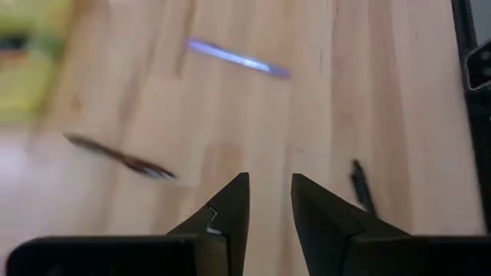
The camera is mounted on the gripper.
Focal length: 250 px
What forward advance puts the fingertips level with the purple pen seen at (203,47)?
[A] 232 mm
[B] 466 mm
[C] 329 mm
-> A
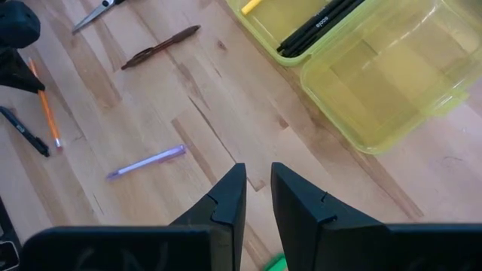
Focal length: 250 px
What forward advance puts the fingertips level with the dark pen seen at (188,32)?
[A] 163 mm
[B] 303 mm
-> B
